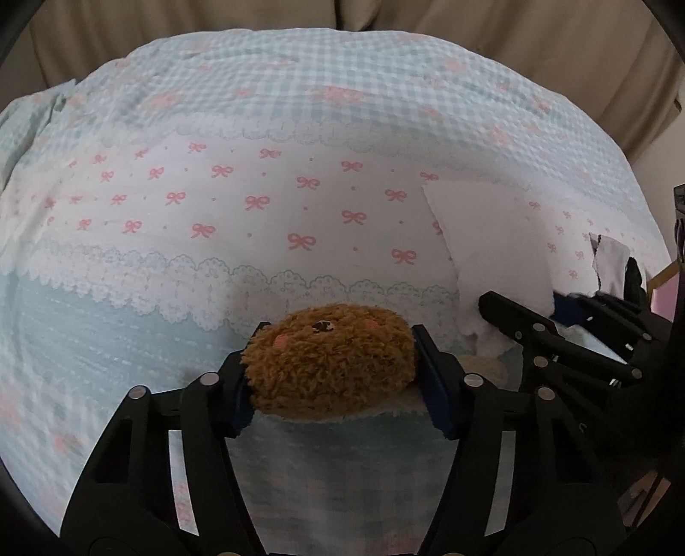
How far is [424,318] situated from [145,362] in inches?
5.86

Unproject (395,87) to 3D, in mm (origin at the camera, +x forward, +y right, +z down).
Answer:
(254, 64, -208)

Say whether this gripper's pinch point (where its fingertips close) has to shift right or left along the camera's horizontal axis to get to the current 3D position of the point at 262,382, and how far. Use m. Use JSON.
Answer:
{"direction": "left", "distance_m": 0.026}

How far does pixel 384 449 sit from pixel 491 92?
1.493 feet

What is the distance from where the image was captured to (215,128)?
0.185 metres

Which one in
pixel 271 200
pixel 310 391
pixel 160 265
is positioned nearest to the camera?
pixel 310 391

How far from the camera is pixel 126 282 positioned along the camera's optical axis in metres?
0.117

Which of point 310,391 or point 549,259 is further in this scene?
point 549,259

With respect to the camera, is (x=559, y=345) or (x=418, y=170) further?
(x=418, y=170)

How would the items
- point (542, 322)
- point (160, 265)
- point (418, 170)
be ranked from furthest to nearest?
point (418, 170)
point (160, 265)
point (542, 322)

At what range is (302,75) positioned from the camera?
0.245m

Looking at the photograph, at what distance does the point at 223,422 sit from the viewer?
2.37 inches

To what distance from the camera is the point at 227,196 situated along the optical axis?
15.4 centimetres

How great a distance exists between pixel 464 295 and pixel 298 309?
9.4cm

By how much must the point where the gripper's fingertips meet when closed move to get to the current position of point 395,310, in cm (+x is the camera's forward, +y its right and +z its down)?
(0.4, 2.9, -1.1)

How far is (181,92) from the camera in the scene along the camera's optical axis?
0.217 metres

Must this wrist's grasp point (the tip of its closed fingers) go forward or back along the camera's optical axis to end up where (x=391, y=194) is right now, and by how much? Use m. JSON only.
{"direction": "forward", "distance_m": 0.041}

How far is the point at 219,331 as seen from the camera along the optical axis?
0.116 m

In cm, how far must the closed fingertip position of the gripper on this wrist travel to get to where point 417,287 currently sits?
4.9

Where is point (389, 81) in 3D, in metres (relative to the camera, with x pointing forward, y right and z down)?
(0.260, 0.059, -0.222)

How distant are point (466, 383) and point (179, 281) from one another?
5.53 inches

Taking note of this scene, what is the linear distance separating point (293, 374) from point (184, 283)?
3.43 inches

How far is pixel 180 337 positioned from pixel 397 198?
0.507ft

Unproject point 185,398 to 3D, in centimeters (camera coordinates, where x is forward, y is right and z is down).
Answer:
(6.3, -4.7, 4.1)

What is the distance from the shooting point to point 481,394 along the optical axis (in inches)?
2.54

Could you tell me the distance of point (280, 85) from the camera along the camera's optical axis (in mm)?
228

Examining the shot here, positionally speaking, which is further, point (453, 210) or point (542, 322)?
point (453, 210)
